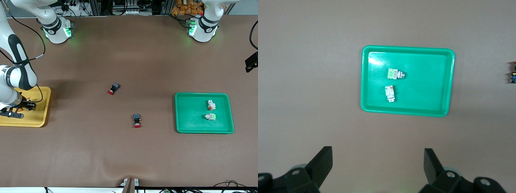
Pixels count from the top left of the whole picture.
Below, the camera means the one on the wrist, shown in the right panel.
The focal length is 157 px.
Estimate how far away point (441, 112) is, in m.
0.603
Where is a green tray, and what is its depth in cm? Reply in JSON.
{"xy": [427, 80], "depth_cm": 60.0}
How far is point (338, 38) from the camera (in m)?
0.599
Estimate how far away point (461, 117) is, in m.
0.616
